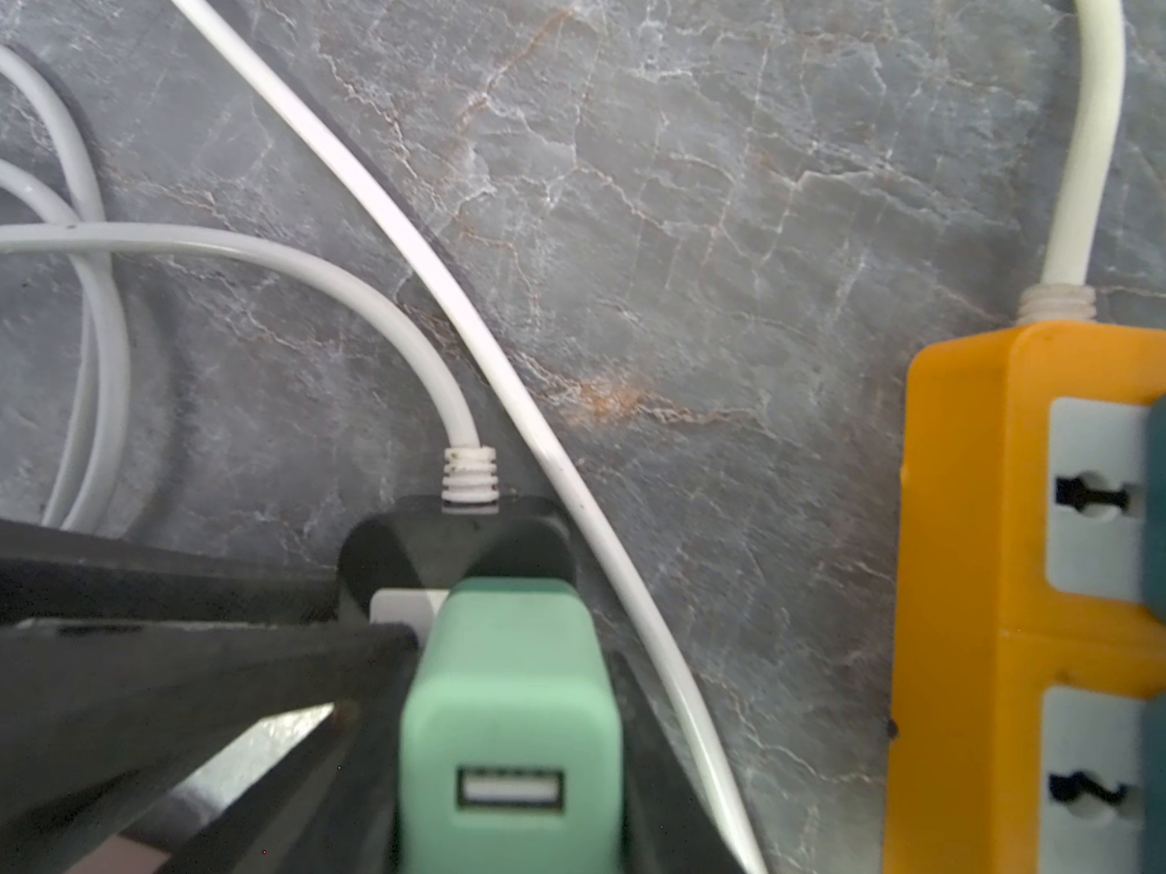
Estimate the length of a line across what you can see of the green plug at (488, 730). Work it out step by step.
Actual size ≈ 2.6 cm
Edge pixels: (400, 730), (622, 730)
Size in the image = 622 − 400 = 222 px
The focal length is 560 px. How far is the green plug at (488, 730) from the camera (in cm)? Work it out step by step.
Distance from the camera = focal length × actual size ÷ size in the image = 560 × 2.6 ÷ 222 = 6.6 cm
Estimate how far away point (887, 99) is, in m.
0.15
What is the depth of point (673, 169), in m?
0.15
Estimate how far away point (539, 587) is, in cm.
10.3
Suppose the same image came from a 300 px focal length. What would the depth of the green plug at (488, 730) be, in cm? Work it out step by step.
Distance from the camera = focal length × actual size ÷ size in the image = 300 × 2.6 ÷ 222 = 3.5 cm
